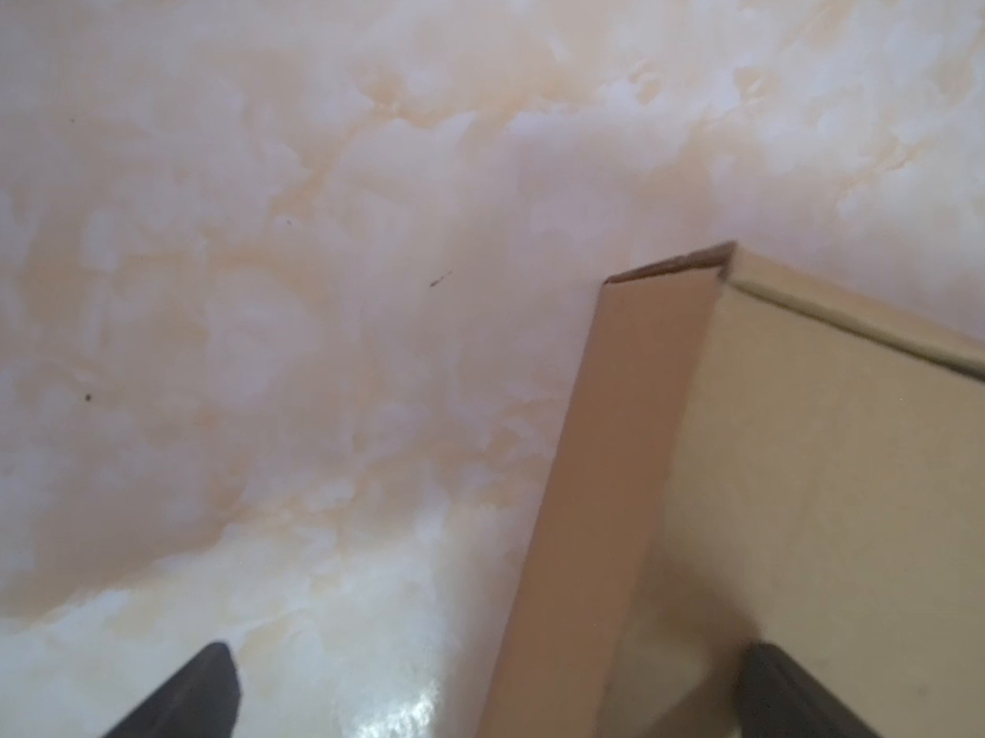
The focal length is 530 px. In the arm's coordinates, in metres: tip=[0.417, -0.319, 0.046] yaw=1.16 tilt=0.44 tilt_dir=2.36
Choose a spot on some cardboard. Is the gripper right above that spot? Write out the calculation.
Cardboard: pixel (832, 483)
Spot straight below the gripper: (453, 578)
Gap right in the image ~ 0.060 m
Gap up in the image ~ 0.033 m
Image right, in the arm's axes = (cos(yaw), sin(yaw)) = (cos(1.16), sin(1.16)) = (0.399, 0.917)
Image up, in the arm's axes = (-sin(yaw), cos(yaw)) = (-0.917, 0.399)
Move = gap right * image right + gap up * image up = 0.060 * (0.399, 0.917) + 0.033 * (-0.917, 0.399) = (-0.006, 0.068) m
Goal = tip + move = (0.417, -0.319) + (-0.006, 0.068) = (0.411, -0.251) m
Distance to move = sqrt((-0.006)**2 + 0.068**2) = 0.068 m
Lined up (within 0.02 m)? 0.068 >= 0.02, so no
